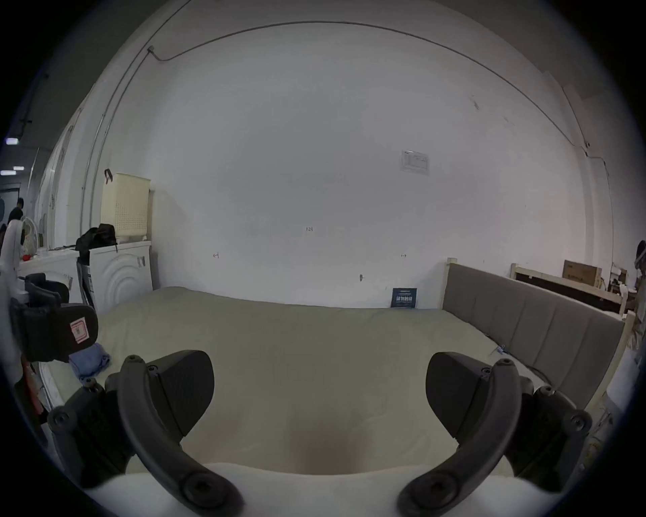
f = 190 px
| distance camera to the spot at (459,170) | 107.2 cm |
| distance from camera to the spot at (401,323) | 90.0 cm |
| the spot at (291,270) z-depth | 117.5 cm |
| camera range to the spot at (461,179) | 107.9 cm |
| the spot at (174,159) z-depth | 107.6 cm |
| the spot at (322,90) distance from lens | 101.4 cm |
